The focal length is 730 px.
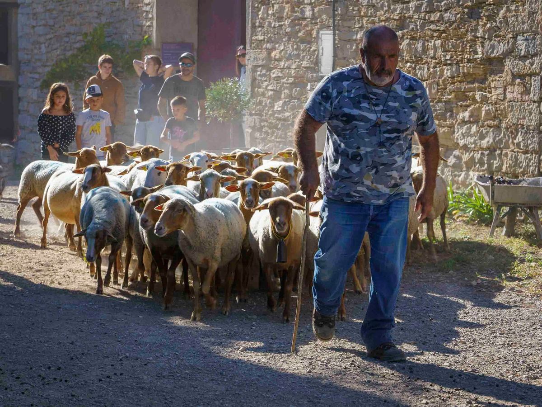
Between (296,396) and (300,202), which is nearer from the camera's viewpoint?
(296,396)

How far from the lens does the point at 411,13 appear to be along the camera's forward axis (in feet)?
37.2

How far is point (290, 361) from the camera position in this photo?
4.79 m

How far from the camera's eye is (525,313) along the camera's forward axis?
20.7ft

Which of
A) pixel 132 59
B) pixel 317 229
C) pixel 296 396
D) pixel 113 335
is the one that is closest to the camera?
pixel 296 396

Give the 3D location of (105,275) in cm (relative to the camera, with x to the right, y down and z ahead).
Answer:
(-166, 72, 734)

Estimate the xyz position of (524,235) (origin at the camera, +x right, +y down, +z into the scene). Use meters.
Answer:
(3.14, 0.40, 9.08)

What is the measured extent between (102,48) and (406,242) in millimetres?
13500

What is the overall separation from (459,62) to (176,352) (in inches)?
289

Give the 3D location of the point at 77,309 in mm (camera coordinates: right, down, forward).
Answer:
(-1621, 891, 6125)

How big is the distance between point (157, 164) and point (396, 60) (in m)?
4.41

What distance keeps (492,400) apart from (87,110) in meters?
7.76

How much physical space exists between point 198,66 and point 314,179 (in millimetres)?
13150

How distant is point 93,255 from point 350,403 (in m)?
3.39

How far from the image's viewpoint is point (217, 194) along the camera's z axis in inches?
303

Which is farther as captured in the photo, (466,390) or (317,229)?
(317,229)

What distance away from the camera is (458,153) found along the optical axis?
10922 mm

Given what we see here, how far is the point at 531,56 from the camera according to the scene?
31.8 ft

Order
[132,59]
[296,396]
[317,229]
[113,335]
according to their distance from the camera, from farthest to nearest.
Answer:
[132,59], [317,229], [113,335], [296,396]

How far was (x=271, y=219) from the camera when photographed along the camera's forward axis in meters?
6.18

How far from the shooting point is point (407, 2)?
37.4 feet

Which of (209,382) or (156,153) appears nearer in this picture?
(209,382)

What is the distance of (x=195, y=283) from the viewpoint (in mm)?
6160
